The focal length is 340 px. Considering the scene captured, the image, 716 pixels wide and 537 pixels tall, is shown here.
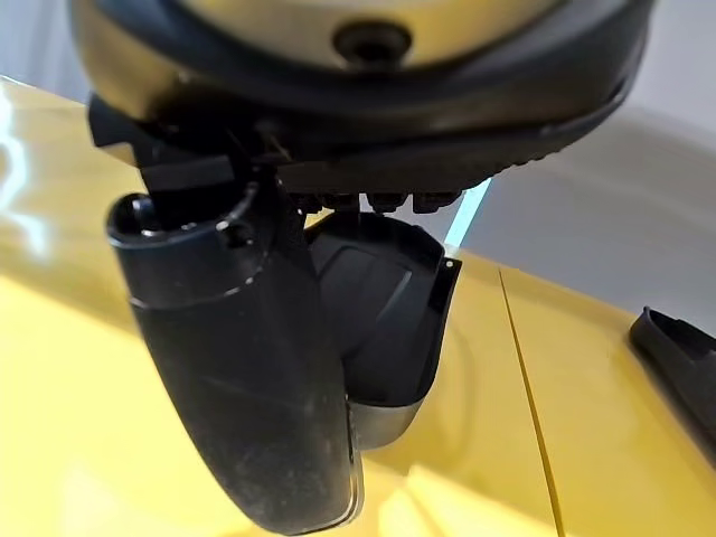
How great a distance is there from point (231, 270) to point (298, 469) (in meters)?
0.05

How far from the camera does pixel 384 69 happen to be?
4.9 cm

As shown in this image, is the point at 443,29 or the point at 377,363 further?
the point at 377,363

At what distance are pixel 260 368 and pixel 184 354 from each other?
0.01 metres

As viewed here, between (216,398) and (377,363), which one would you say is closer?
(216,398)

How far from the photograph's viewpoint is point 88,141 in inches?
19.64

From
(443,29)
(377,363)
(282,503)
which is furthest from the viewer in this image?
(377,363)

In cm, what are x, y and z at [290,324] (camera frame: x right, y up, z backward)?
(-1.4, -1.0, -7.0)

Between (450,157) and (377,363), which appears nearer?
(450,157)

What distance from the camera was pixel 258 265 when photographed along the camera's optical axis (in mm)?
63

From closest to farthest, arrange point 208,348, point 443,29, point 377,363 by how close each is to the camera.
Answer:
point 443,29
point 208,348
point 377,363

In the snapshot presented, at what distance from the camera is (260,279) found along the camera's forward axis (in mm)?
63

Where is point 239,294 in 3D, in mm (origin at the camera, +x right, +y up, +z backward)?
(-22, -3, -63)

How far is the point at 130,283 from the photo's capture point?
64mm

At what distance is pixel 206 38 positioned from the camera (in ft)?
0.15

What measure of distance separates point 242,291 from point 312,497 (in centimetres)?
5.9

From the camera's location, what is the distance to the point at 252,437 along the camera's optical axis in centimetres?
7.9

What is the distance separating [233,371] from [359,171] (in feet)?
0.16

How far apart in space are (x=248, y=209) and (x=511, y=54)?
0.05 m

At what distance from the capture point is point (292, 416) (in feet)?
0.25

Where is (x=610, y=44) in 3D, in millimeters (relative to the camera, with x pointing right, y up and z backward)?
(35, 33, -47)

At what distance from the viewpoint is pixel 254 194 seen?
0.06 metres

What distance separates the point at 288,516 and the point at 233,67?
0.334ft
